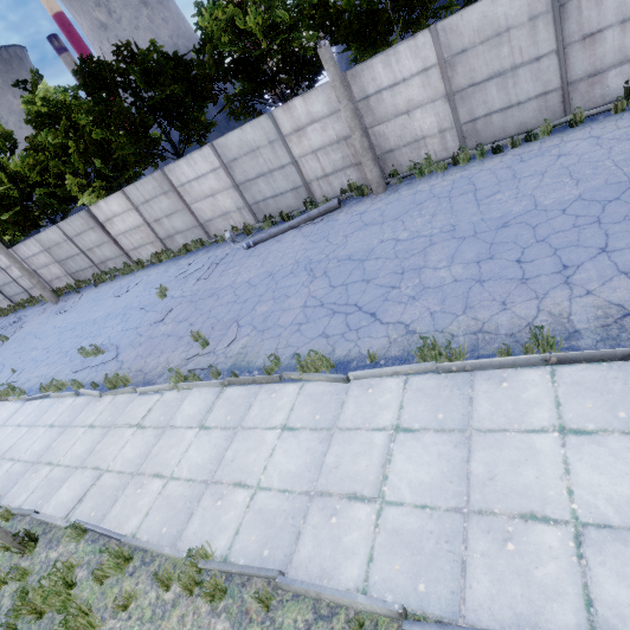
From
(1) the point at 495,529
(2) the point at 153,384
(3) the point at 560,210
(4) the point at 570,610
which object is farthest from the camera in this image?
(2) the point at 153,384

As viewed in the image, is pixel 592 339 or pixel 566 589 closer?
pixel 566 589

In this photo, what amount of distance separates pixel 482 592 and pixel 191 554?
3.45m

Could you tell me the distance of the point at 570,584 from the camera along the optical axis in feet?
10.7

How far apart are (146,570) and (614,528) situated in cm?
574

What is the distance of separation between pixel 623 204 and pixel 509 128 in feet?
19.3

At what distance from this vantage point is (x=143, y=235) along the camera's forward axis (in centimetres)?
1988

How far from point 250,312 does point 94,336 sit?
329 inches

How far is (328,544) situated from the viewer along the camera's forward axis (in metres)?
4.55

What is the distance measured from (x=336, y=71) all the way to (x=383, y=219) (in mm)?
4518

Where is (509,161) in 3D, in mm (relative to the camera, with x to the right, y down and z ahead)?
(5404, -4262, 10162)

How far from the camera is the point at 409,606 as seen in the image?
146 inches

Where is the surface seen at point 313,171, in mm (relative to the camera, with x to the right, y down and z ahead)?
(-47, -5526, 14355)

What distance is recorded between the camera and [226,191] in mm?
16285

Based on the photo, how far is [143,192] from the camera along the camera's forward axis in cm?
1794

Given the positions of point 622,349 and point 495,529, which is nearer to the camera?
point 495,529

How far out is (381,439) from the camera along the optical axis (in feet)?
17.3

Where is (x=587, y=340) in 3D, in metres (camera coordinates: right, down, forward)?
(3.66, 0.33, 4.93)

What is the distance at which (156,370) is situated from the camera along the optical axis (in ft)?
33.8

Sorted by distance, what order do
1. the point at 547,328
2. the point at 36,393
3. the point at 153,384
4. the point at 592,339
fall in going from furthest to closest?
1. the point at 36,393
2. the point at 153,384
3. the point at 547,328
4. the point at 592,339

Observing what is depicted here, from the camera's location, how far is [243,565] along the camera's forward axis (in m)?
4.71

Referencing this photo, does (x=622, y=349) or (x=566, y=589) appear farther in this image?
(x=622, y=349)

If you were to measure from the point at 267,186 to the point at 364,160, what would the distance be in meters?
4.83
